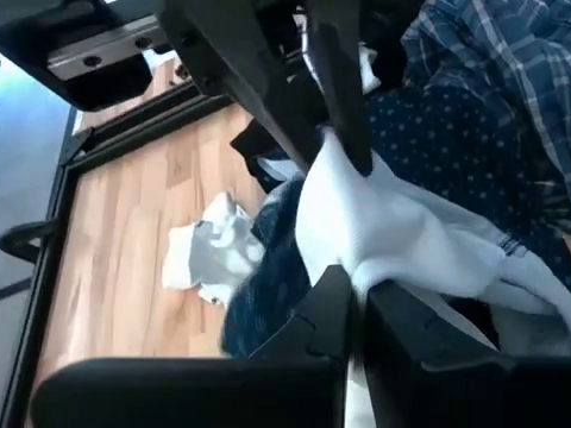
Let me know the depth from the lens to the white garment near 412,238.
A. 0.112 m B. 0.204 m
A.
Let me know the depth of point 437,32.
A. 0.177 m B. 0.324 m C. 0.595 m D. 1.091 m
B.
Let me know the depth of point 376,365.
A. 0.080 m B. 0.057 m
A.
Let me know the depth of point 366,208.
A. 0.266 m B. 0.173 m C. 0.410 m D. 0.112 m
D.
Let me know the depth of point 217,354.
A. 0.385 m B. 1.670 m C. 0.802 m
A.
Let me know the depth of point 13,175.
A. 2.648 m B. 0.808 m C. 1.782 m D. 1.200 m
A.
